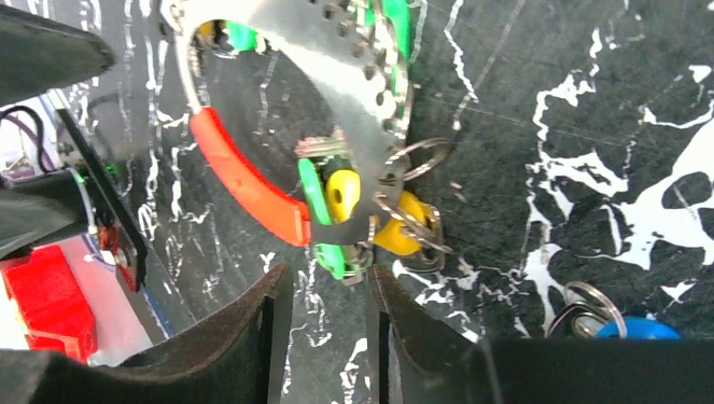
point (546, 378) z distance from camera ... 32 mm
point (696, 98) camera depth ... 93 mm
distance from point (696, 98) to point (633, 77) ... 12 mm
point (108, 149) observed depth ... 380 mm
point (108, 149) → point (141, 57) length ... 130 mm
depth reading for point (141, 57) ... 283 mm
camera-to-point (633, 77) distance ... 99 mm
